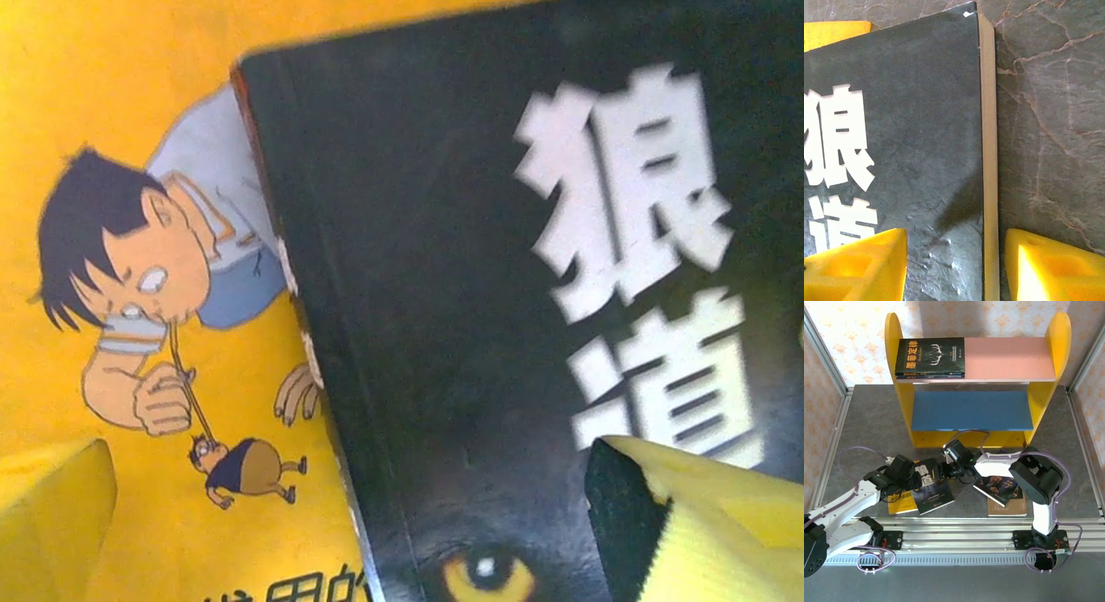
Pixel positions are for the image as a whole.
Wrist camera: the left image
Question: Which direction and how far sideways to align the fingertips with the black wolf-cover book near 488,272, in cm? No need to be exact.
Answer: Best guess: 3 cm right.

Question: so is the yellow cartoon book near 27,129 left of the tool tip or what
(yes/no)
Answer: Yes.

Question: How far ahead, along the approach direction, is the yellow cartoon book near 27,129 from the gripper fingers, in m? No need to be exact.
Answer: Close to 0.04 m.

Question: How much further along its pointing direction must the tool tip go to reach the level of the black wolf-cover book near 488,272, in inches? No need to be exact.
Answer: The black wolf-cover book near 488,272 is 1 in ahead.

